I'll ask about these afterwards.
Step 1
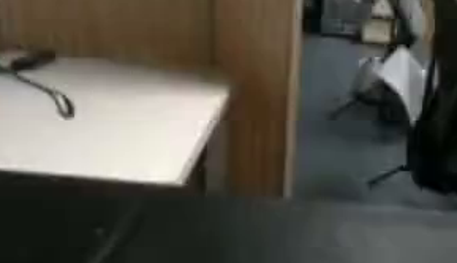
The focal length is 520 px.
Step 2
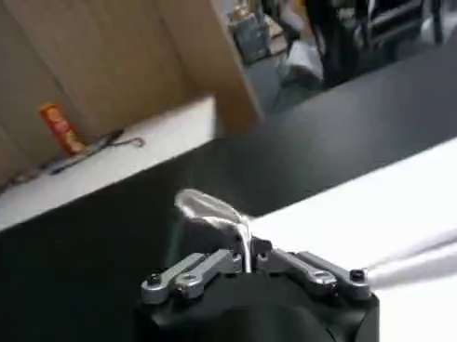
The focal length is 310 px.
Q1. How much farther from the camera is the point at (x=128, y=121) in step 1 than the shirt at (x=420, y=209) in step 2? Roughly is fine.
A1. 0.6 m

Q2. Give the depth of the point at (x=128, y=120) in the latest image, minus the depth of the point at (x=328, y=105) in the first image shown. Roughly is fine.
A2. -2.5 m

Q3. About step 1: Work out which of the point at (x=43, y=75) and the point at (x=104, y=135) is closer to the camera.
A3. The point at (x=104, y=135)

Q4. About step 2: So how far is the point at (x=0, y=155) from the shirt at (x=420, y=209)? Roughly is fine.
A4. 1.8 m

